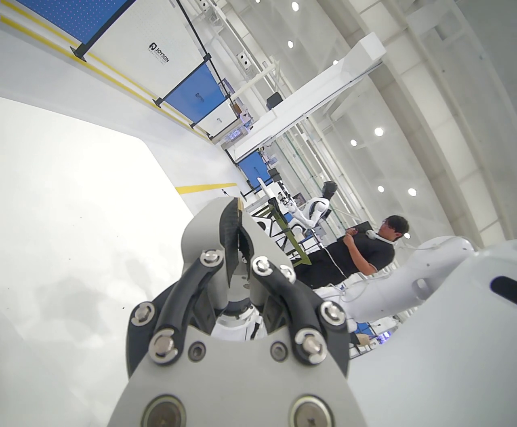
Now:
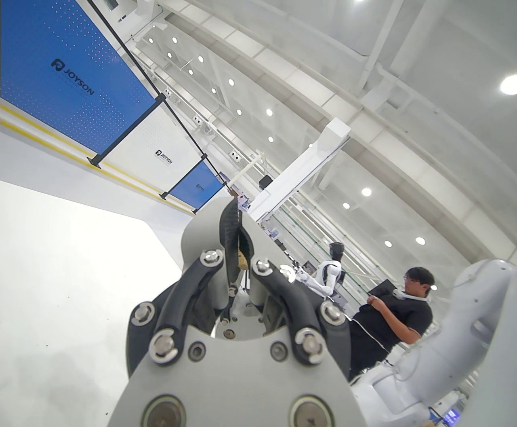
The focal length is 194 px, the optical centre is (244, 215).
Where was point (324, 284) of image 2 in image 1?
[309, 217]
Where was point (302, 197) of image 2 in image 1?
[310, 126]
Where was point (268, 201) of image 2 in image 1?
[273, 125]
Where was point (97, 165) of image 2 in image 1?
[82, 57]
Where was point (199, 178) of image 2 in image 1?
[199, 85]
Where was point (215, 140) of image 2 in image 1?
[222, 33]
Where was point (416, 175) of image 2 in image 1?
[435, 124]
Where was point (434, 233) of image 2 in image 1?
[428, 187]
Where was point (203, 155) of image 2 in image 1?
[206, 55]
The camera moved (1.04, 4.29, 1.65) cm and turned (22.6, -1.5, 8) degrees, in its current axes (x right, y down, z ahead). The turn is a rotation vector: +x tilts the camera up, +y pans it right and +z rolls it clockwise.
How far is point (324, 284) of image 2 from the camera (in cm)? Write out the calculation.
In image 1: (309, 217)
Lens distortion: small
Corrected for the turn = (309, 217) rotated by (-22.6, 1.5, -8) degrees = (325, 287)
Shift in y = 287 - 284 = 3 px, too small to triangulate
Depth ≈ 235.6 cm
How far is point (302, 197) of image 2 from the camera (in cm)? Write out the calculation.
In image 1: (310, 126)
Lens distortion: small
Corrected for the turn = (310, 126) rotated by (-22.6, 1.5, -8) degrees = (302, 200)
Shift in y = 200 - 197 = 3 px, too small to triangulate
Depth ≈ 791.4 cm
